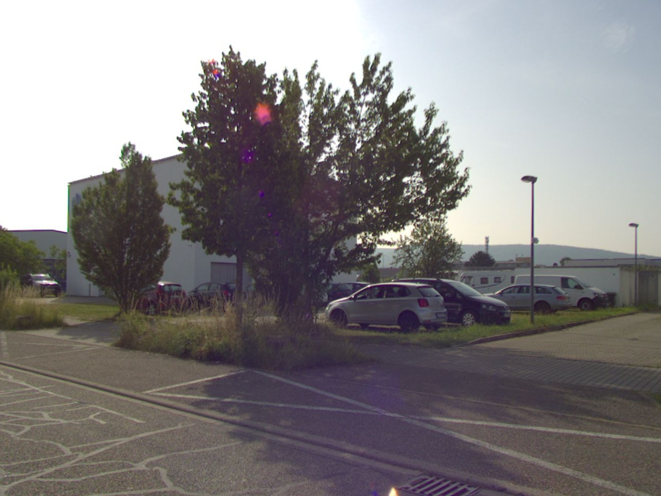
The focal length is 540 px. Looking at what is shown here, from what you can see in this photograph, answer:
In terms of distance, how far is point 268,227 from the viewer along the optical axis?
10.7 m

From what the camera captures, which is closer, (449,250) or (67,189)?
(67,189)

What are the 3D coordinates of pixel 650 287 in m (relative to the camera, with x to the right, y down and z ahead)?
(21.02, 2.57, 37.07)

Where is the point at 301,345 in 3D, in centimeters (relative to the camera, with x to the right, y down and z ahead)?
(-55, 177, 996)

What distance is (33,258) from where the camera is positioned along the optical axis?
4501 centimetres

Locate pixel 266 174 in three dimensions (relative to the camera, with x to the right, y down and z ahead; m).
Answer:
(-1.27, -1.41, 10.55)

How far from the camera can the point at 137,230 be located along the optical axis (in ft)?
65.0

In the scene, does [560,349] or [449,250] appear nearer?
[560,349]

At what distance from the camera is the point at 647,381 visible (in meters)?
8.22

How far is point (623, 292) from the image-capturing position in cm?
3299

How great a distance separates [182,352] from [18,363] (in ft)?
10.9

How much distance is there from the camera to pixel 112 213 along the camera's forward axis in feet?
63.6

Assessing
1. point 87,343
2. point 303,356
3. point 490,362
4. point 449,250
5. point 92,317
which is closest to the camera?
point 303,356

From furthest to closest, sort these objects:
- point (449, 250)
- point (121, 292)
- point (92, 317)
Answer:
1. point (449, 250)
2. point (92, 317)
3. point (121, 292)

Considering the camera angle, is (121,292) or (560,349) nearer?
(560,349)

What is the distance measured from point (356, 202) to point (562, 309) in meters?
16.8

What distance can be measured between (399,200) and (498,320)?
19.1 ft

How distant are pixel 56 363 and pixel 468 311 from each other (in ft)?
40.5

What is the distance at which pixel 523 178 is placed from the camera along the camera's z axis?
18677mm

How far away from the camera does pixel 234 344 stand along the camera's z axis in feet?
32.9

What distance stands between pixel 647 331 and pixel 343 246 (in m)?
10.5

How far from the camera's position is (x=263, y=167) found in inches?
402

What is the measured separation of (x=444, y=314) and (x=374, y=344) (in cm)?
396
